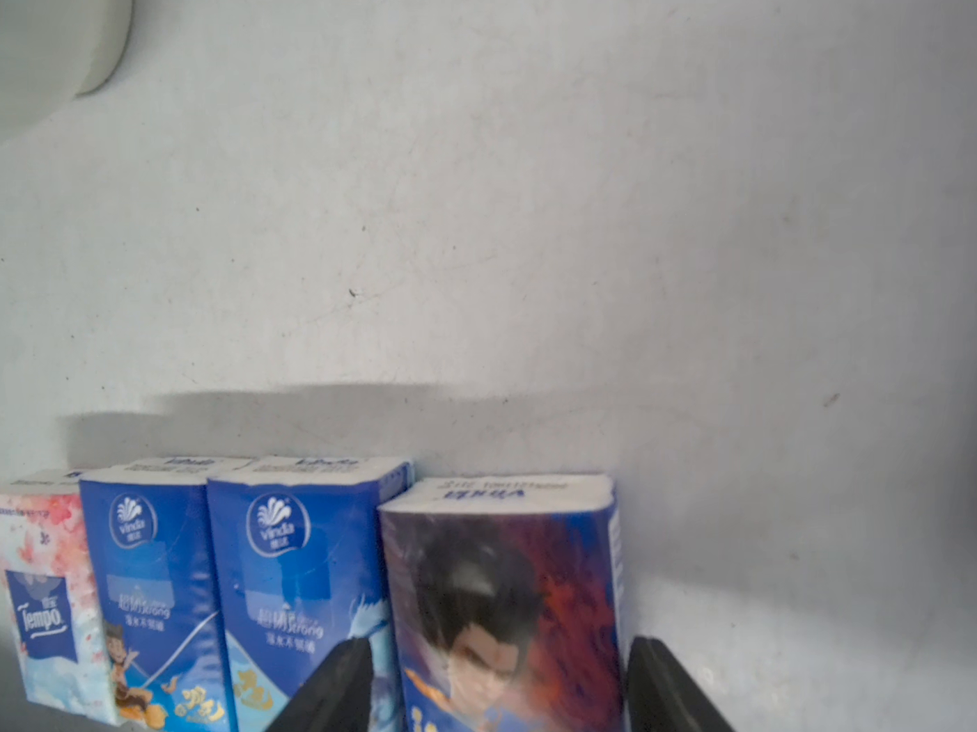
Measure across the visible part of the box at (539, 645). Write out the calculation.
Physical size ~ 4.9 cm
Edges: (398, 653), (619, 642)
Size in pixels = sqrt((619 - 398)**2 + (653 - 642)**2) = 221 px
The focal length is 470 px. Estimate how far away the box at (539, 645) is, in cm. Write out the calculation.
Depth = focal length * physical size / size in pixels = 470 * 4.9 / 221 = 10.4 cm
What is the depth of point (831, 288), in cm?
9.4
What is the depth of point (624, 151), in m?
0.10
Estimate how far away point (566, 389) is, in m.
0.11
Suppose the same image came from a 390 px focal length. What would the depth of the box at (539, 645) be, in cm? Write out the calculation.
Depth = focal length * physical size / size in pixels = 390 * 4.9 / 221 = 8.6 cm
